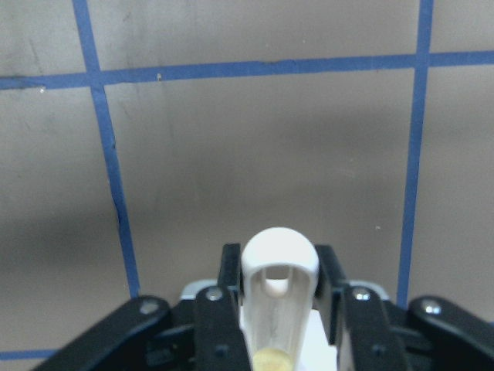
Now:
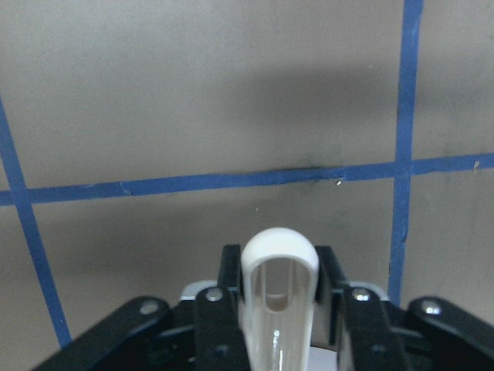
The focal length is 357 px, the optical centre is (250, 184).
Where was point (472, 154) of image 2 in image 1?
[154, 66]
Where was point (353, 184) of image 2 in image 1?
[55, 92]
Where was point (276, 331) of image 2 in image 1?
out of view
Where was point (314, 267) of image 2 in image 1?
moved
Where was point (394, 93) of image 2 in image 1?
[71, 9]
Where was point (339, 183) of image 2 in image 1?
[42, 91]
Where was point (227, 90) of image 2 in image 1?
out of view
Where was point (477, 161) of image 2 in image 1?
[160, 73]
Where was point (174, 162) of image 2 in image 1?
out of view
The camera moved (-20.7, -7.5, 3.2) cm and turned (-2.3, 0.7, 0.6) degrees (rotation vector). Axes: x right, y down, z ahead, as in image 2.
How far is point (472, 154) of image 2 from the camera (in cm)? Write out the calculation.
Same point in image 1: (154, 66)
Lens distortion: small
Corrected for the turn = (154, 66) rotated by (2.3, -0.7, -0.6) degrees = (147, 51)
Disparity in x = 147 - 472 = -325 px
Pixels from centre = 147 - 250 = -103 px
Depth = (focal length * move right - pixels from centre * move ahead) / disparity = (357 * (-20.7) - (-103) * 3.2) / (-325) = (-7389.9 - (-329.6)) / (-325) = -7060.3 / (-325) = 21.7 cm
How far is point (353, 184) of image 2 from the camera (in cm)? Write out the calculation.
Same point in image 1: (55, 92)
Lens distortion: small
Corrected for the turn = (55, 92) rotated by (2.3, -0.7, -0.6) degrees = (46, 78)
Disparity in x = 46 - 353 = -307 px
Pixels from centre = 46 - 250 = -204 px
Depth = (focal length * move right - pixels from centre * move ahead) / disparity = (357 * (-20.7) - (-204) * 3.2) / (-307) = (-7389.9 - (-652.8)) / (-307) = -6737.1 / (-307) = 21.9 cm
